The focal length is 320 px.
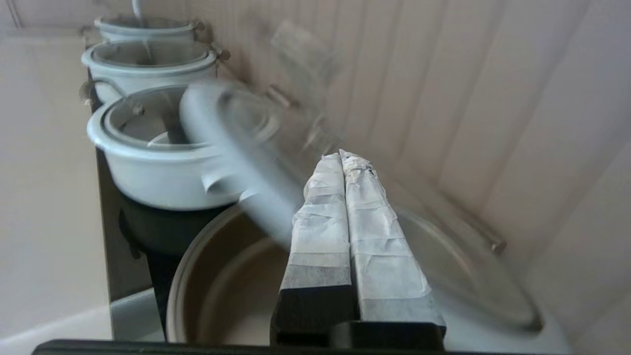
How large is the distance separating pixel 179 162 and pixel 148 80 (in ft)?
1.39

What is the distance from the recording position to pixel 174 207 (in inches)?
21.26

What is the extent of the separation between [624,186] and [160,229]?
0.57m

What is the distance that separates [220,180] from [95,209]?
0.783 ft

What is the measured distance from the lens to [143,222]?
51.0 centimetres

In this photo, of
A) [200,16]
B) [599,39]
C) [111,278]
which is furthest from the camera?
[200,16]

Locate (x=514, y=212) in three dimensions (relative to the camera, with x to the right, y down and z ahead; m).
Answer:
(0.229, 0.039, 0.356)

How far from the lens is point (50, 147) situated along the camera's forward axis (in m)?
0.68

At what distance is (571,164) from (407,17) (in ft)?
0.89

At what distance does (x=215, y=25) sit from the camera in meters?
1.15

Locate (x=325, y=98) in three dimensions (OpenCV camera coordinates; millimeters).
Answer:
(20, -163, 644)

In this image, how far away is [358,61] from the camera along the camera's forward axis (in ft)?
1.75

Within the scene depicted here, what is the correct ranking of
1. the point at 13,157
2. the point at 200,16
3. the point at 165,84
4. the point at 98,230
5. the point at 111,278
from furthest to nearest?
1. the point at 200,16
2. the point at 165,84
3. the point at 13,157
4. the point at 98,230
5. the point at 111,278

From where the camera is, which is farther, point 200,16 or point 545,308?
point 200,16

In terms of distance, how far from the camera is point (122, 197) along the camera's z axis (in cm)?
55.6

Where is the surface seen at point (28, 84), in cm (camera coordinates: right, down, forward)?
(-88.6, -29.0, 96.4)

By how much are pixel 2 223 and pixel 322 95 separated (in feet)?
1.91

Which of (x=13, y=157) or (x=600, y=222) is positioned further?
(x=13, y=157)

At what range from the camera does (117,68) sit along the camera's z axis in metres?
0.76

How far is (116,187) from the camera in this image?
0.58 metres

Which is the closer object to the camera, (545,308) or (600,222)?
(600,222)

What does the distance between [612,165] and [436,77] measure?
8.22 inches

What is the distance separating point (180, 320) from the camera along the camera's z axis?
0.902 ft
